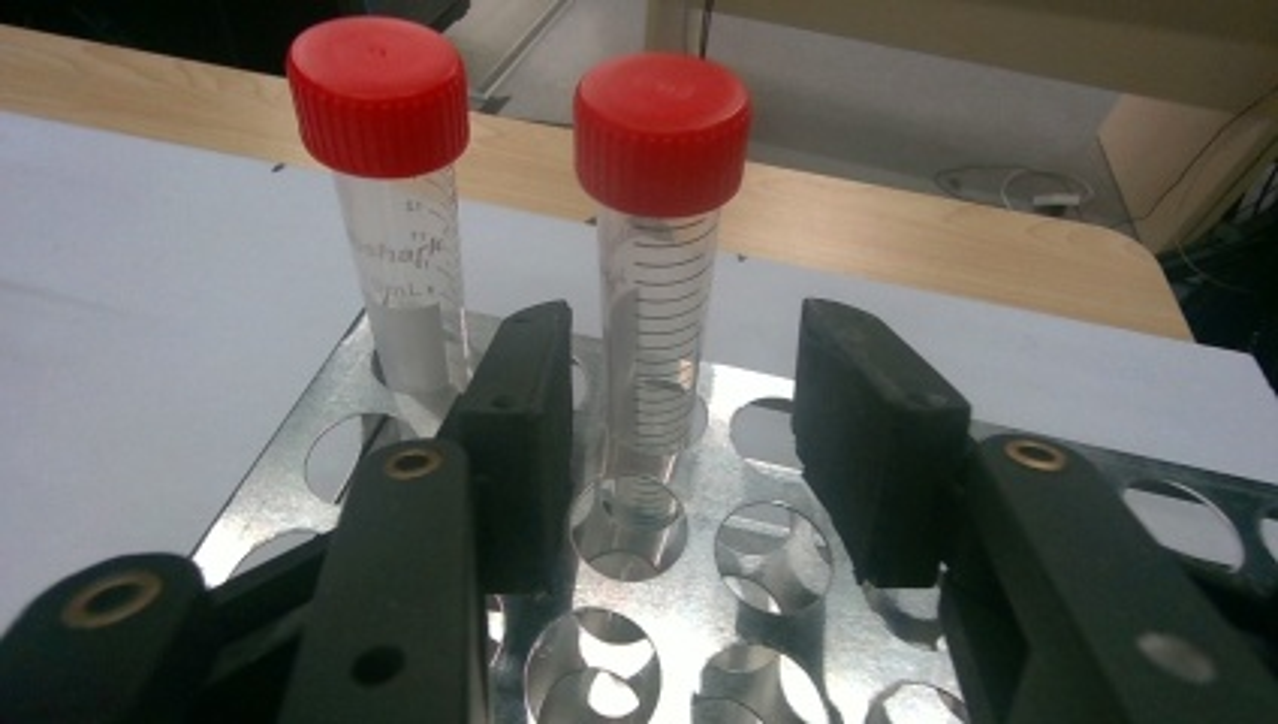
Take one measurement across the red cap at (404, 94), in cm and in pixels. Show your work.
Physical size: about 2.0 cm
Edge pixels: (295, 102), (464, 90)
Size in pixels = sqrt((464 - 295)^2 + (102 - 90)^2) = 169 px
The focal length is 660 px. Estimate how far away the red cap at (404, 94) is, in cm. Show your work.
Depth = focal length * physical size / size in pixels = 660 * 2.0 / 169 = 7.8 cm
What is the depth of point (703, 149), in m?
0.073
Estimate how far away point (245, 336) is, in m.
0.220
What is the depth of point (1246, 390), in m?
0.237
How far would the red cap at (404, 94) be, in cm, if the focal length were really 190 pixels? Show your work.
Depth = focal length * physical size / size in pixels = 190 * 2.0 / 169 = 2.2 cm
